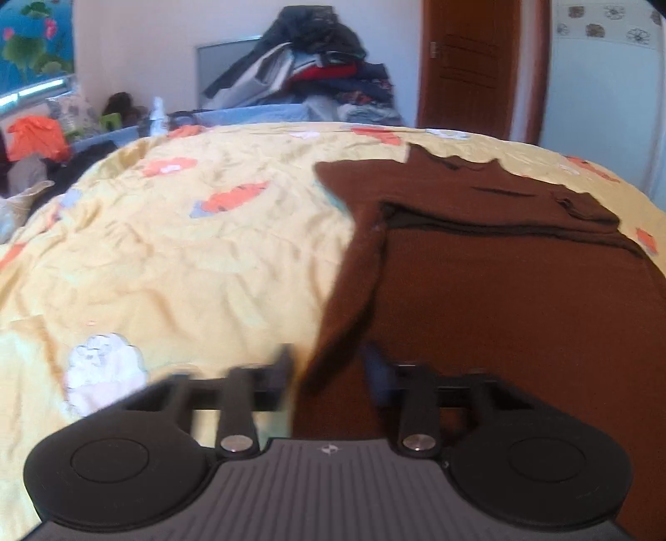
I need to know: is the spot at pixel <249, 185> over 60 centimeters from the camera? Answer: No
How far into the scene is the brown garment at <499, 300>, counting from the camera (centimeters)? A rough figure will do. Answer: 19
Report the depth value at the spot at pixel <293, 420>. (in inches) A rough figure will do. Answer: 5
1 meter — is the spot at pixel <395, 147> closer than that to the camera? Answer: Yes
